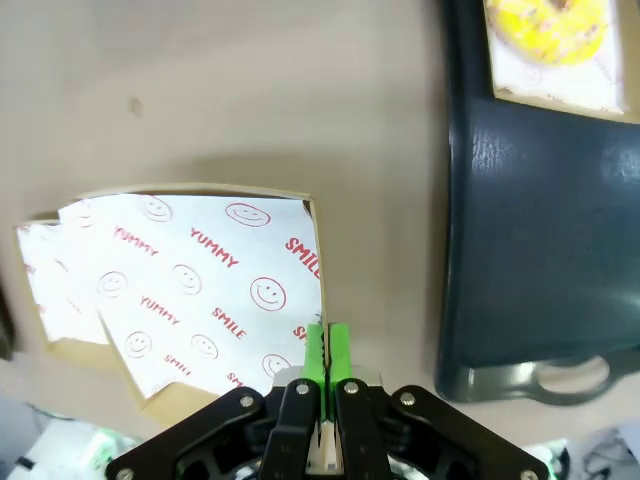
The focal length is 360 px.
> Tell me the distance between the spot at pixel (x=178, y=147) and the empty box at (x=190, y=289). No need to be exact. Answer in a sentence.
In the real scene, the spot at pixel (x=178, y=147) and the empty box at (x=190, y=289) are separated by 0.14 m, point to point.
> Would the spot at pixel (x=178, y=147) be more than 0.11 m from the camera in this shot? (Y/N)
Y
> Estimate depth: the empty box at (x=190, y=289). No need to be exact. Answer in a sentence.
The picture puts the empty box at (x=190, y=289) at a depth of 0.15 m.
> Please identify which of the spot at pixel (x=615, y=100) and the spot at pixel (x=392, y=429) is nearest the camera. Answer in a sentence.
Comparing how far the spot at pixel (x=615, y=100) and the spot at pixel (x=392, y=429) are from the camera, the nearer is the spot at pixel (x=392, y=429).
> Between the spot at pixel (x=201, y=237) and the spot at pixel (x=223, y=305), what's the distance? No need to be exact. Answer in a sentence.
As the crow flies, the spot at pixel (x=201, y=237) to the spot at pixel (x=223, y=305) is 0.03 m.
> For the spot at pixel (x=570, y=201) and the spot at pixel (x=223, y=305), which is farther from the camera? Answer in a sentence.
Between the spot at pixel (x=570, y=201) and the spot at pixel (x=223, y=305), the object deeper in the scene is the spot at pixel (x=570, y=201).
